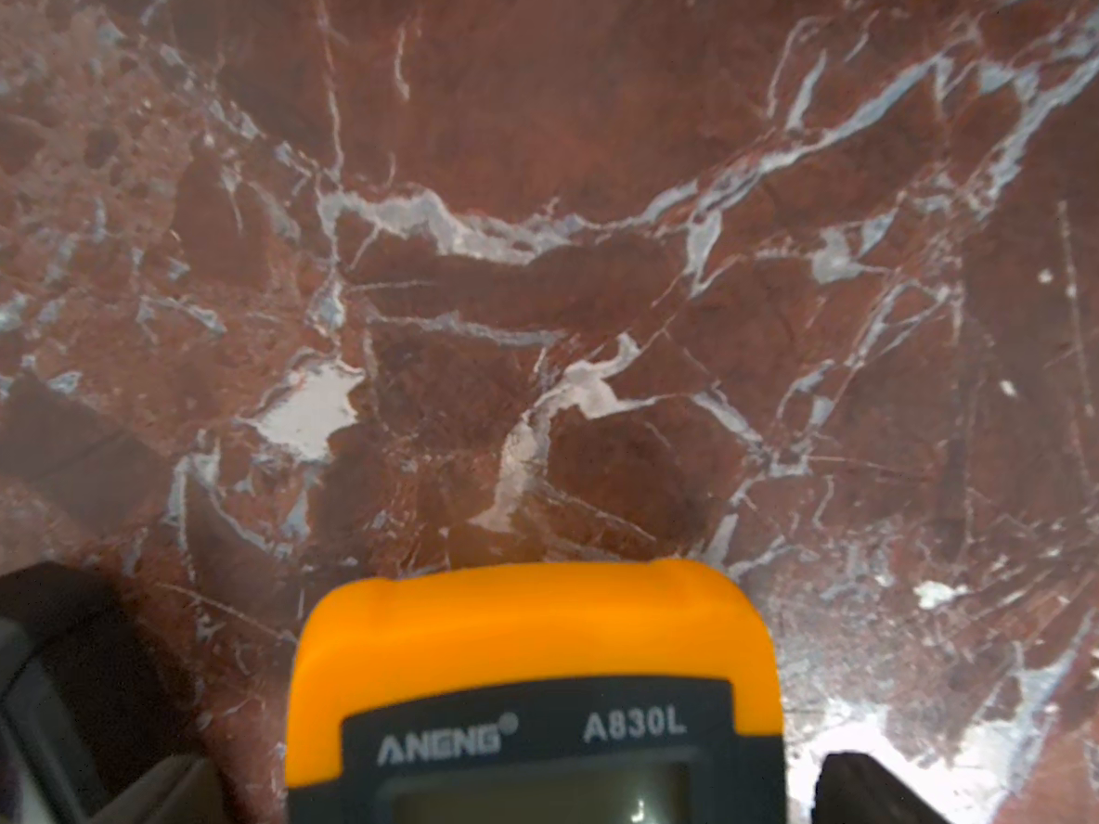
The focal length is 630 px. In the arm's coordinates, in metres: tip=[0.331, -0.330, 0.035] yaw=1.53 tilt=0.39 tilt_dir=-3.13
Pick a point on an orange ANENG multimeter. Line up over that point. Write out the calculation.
Orange ANENG multimeter: at (536, 748)
Going straight down, the gripper lands at: (514, 787)
Error right in the image ≈ 0.003 m
Error up in the image ≈ 0.012 m
Image right, in the arm's axes = (cos(yaw), sin(yaw)) = (cos(1.53), sin(1.53)) = (0.041, 0.999)
Image up, in the arm's axes = (-sin(yaw), cos(yaw)) = (-0.999, 0.041)
Move = error right * image right + error up * image up = 0.003 * (0.041, 0.999) + 0.012 * (-0.999, 0.041) = (-0.012, 0.003) m
Target = tip + move = (0.331, -0.330) + (-0.012, 0.003) = (0.319, -0.327) m
Distance to move = sqrt((-0.012)^2 + 0.003^2) = 0.012 m
Lined up already (within 0.02 m)? 0.012 < 0.02, so yes
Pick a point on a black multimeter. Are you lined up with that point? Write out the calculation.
Black multimeter: at (32, 624)
Going straight down, the gripper lands at: (514, 787)
Error right in the image ≈ -0.074 m
Error up in the image ≈ 0.024 m
Image right, in the arm's axes = (cos(yaw), sin(yaw)) = (cos(1.53), sin(1.53)) = (0.041, 0.999)
Image up, in the arm's axes = (-sin(yaw), cos(yaw)) = (-0.999, 0.041)
Move = error right * image right + error up * image up = -0.074 * (0.041, 0.999) + 0.024 * (-0.999, 0.041) = (-0.027, -0.073) m
Target = tip + move = (0.331, -0.330) + (-0.027, -0.073) = (0.304, -0.403) m
Distance to move = sqrt((-0.027)^2 + (-0.073)^2) = 0.078 m
Lined up (within 0.02 m)? 0.078 >= 0.02, so no
